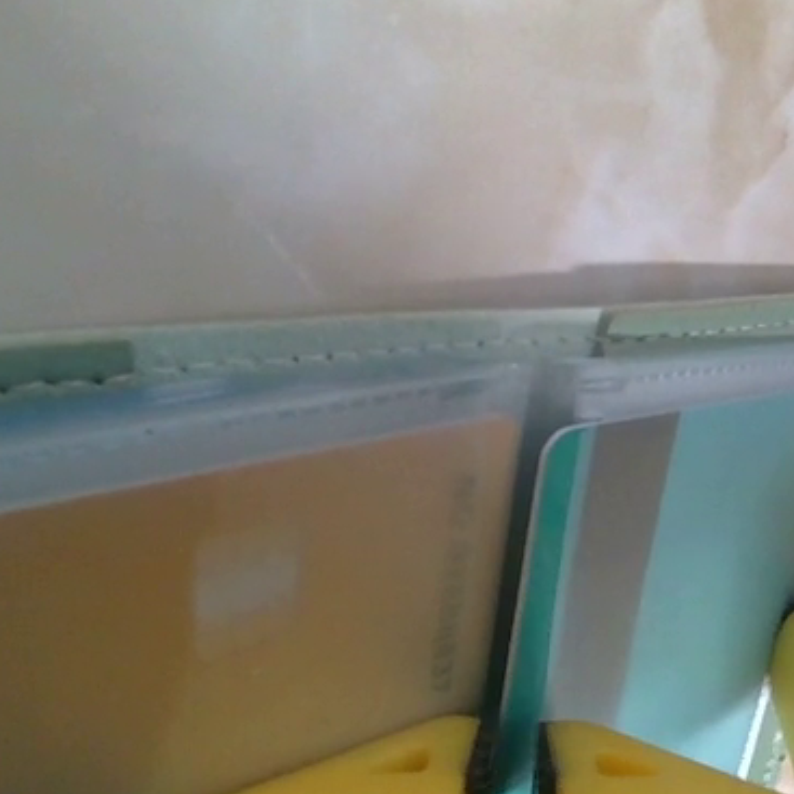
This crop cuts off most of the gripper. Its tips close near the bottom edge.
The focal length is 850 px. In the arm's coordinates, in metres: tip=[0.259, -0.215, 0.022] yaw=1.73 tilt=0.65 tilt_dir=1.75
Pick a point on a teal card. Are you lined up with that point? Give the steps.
Teal card: at (693, 550)
Going straight down, the gripper lands at: (497, 742)
Gap right in the picture: about 0.029 m
Gap up in the picture: about 0.016 m
Picture right, in the arm's axes = (cos(yaw), sin(yaw)) = (cos(1.73), sin(1.73)) = (-0.159, 0.987)
Picture up, in the arm's axes = (-sin(yaw), cos(yaw)) = (-0.987, -0.159)
Move = gap right * picture right + gap up * picture up = 0.029 * (-0.159, 0.987) + 0.016 * (-0.987, -0.159) = (-0.020, 0.026) m
Goal = tip + move = (0.259, -0.215) + (-0.020, 0.026) = (0.239, -0.189) m
Length of the move = sqrt((-0.020)^2 + 0.026^2) = 0.033 m
Lined up (within 0.02 m)? 0.033 >= 0.02, so no
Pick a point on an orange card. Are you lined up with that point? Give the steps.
Orange card: at (154, 637)
Going straight down, the gripper lands at: (497, 742)
Gap right in the picture: about -0.032 m
Gap up in the picture: about 0.028 m
Picture right, in the arm's axes = (cos(yaw), sin(yaw)) = (cos(1.73), sin(1.73)) = (-0.159, 0.987)
Picture up, in the arm's axes = (-sin(yaw), cos(yaw)) = (-0.987, -0.159)
Move = gap right * picture right + gap up * picture up = -0.032 * (-0.159, 0.987) + 0.028 * (-0.987, -0.159) = (-0.023, -0.036) m
Goal = tip + move = (0.259, -0.215) + (-0.023, -0.036) = (0.236, -0.251) m
Length of the move = sqrt((-0.023)^2 + (-0.036)^2) = 0.043 m
Lined up (within 0.02 m)? 0.043 >= 0.02, so no
